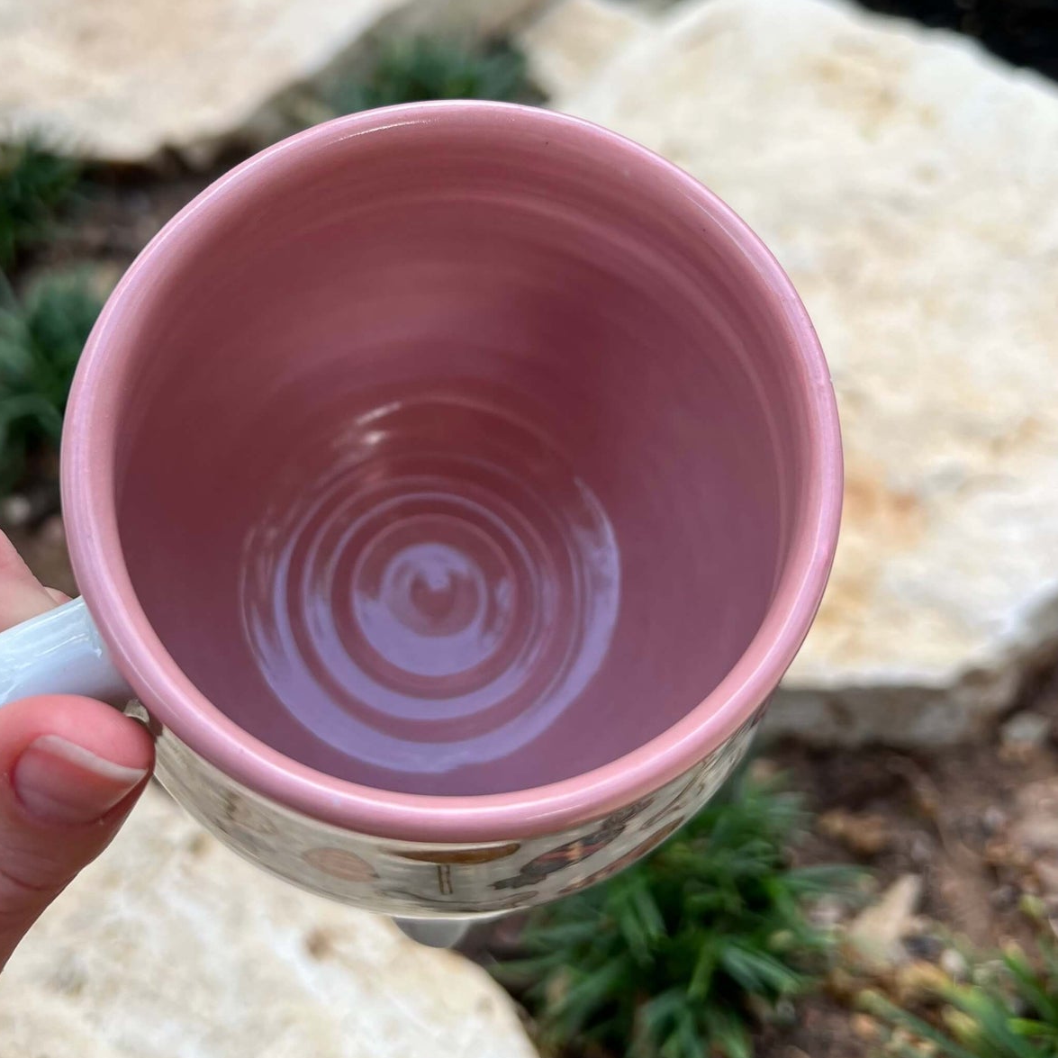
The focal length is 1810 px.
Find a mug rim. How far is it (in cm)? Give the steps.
Location: (392, 804)
Edges: (67, 498), (835, 550)
Apparent size = √((835 - 67)² + (550 - 498)²) = 770 px
True size ≈ 7.9 cm
Depth = focal length · true size / apparent size = 1810 · 7.9 / 770 = 18.6 cm
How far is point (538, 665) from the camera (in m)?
0.251
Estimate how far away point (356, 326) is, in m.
0.248
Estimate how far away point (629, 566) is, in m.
0.250
